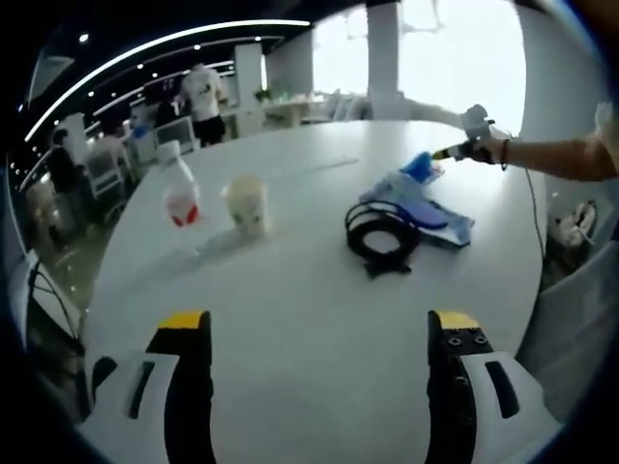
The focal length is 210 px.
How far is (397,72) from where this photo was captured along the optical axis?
6.727 ft

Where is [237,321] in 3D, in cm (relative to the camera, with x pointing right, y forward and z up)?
(-9.0, 20.1, -10.6)

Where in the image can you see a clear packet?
[426, 205]

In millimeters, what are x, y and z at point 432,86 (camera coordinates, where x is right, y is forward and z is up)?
(1377, 1731, 1682)

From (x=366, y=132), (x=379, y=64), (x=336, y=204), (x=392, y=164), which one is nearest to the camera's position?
(x=336, y=204)

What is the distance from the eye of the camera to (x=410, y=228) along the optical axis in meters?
0.297

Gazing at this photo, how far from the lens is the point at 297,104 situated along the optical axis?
2.925 meters

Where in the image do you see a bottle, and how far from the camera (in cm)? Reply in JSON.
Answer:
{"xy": [180, 188], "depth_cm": 21.8}

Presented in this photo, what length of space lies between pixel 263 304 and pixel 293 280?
0.161ft

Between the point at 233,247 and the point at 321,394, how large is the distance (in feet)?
0.777

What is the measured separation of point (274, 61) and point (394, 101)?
5311mm

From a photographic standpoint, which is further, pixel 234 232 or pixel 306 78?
pixel 306 78

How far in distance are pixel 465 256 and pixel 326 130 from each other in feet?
2.805

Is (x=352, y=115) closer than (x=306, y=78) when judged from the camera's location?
Yes

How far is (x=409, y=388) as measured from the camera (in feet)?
0.442

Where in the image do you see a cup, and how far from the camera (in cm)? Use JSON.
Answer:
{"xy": [246, 203], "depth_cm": 27.0}

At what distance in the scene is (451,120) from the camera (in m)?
1.722

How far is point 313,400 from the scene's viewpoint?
5.31 inches

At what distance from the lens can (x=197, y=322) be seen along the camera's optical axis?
0.273 feet

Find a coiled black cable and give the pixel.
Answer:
(383, 232)

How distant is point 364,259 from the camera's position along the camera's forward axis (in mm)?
273
